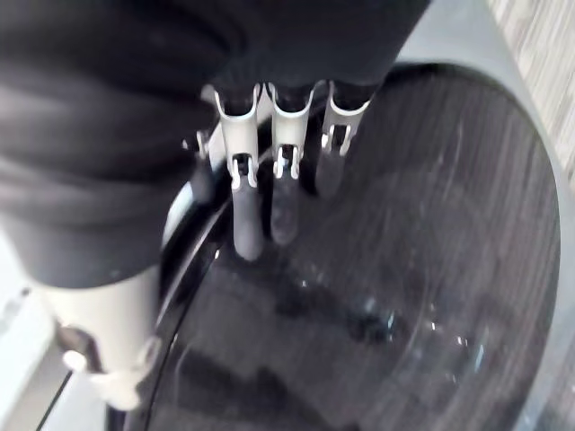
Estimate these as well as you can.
Given the surface at (x=203, y=158) and the surface at (x=141, y=127), return the one farther from the camera.
Answer:
The surface at (x=203, y=158)
Does the surface at (x=26, y=272) lie beyond 40 millimetres of the camera? Reply YES or NO.
Answer:
YES
Quick sanity check: the surface at (x=278, y=384) more than 300 millimetres out from the camera? Reply YES or NO.
Answer:
NO
